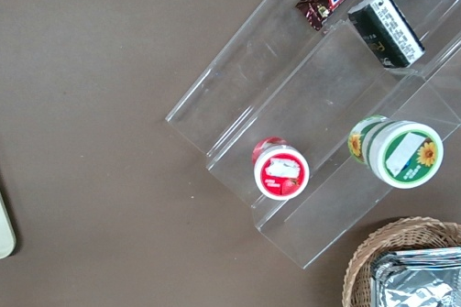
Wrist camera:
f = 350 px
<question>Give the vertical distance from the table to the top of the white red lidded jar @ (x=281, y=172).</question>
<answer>It reaches 6.7 inches.</answer>
